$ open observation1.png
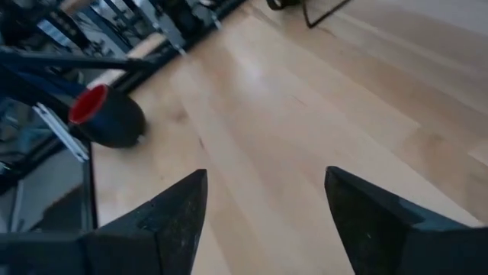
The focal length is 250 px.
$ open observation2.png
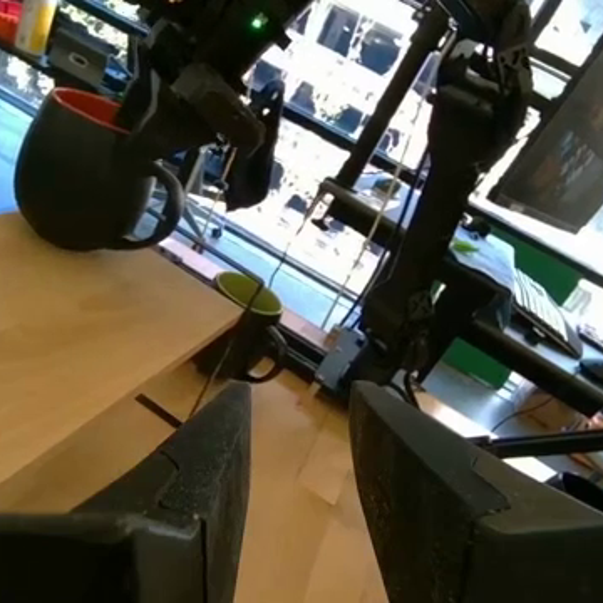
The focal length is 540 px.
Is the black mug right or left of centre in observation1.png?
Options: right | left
left
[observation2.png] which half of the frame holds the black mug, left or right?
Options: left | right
left
